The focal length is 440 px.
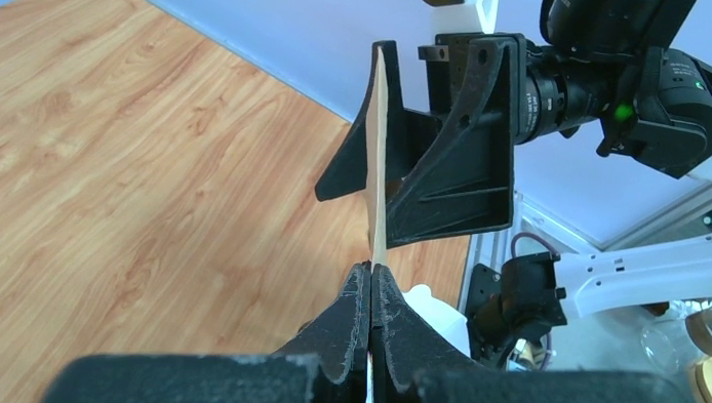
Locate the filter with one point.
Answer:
(378,157)

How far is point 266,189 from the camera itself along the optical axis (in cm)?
59.1

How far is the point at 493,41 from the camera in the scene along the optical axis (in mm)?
209

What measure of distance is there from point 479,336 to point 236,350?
1.019ft

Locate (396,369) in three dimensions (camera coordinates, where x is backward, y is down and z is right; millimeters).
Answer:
(-66, 26, 6)

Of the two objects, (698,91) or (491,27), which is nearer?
(491,27)

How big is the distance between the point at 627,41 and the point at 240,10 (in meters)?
0.64

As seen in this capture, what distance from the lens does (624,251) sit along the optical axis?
467mm

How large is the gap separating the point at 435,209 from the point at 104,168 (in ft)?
1.41

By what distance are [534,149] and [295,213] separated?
426 millimetres

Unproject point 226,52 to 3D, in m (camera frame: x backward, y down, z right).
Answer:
(-0.708, -0.231, -0.201)

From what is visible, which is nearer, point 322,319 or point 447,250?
point 322,319

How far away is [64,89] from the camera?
0.55m

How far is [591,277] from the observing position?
467mm

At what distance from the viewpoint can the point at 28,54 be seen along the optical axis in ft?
1.83

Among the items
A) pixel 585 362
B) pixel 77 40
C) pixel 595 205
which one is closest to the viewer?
pixel 77 40

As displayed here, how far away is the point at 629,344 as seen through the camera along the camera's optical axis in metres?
0.71

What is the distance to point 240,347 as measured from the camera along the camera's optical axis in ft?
1.52
